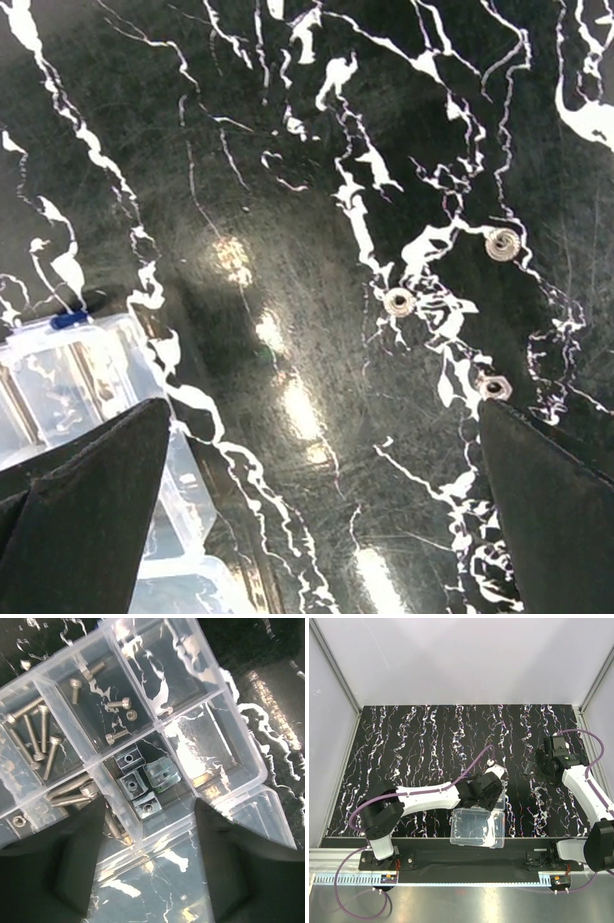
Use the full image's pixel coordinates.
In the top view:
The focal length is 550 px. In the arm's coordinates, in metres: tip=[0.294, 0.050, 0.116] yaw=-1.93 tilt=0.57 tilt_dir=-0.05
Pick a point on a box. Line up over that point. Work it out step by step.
Box: at (2, 406)
Where the gripper would land: (370, 307)
Offset right in the image ≈ -0.208 m
Offset up in the image ≈ -0.067 m
Image right, in the arm's axes = (cos(yaw), sin(yaw)) = (cos(-1.93), sin(-1.93)) = (-0.352, -0.936)
Image up, in the arm's axes = (-sin(yaw), cos(yaw)) = (0.936, -0.352)
Move = offset right · image right + offset up · image up = -0.208 · (-0.352, -0.936) + (-0.067) · (0.936, -0.352) = (0.011, 0.218) m
New position = tip + move = (0.294, 0.050) + (0.011, 0.218) = (0.305, 0.268) m
Length of the move = √(0.011² + 0.218²) = 0.218 m
Already lined up (within 0.02 m)? 0.218 ≥ 0.02, so no
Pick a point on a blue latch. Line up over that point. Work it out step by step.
Blue latch: at (72, 319)
Where the gripper would land: (370, 307)
Offset right in the image ≈ -0.141 m
Offset up in the image ≈ -0.007 m
Image right, in the arm's axes = (cos(yaw), sin(yaw)) = (cos(-1.93), sin(-1.93)) = (-0.352, -0.936)
Image up, in the arm's axes = (-sin(yaw), cos(yaw)) = (0.936, -0.352)
Move = offset right · image right + offset up · image up = -0.141 · (-0.352, -0.936) + (-0.007) · (0.936, -0.352) = (0.043, 0.134) m
New position = tip + move = (0.294, 0.050) + (0.043, 0.134) = (0.337, 0.184) m
Length of the move = √(0.043² + 0.134²) = 0.141 m
Already lined up (within 0.02 m)? 0.141 ≥ 0.02, so no
